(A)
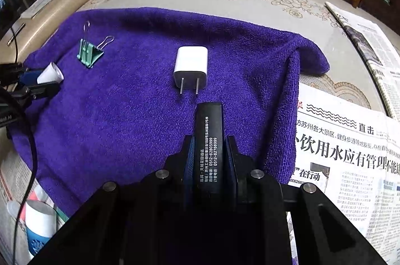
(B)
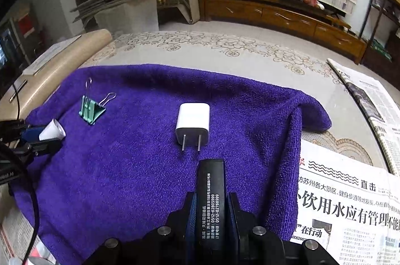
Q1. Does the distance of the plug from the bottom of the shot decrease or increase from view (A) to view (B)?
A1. decrease

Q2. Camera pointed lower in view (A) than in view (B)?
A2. yes

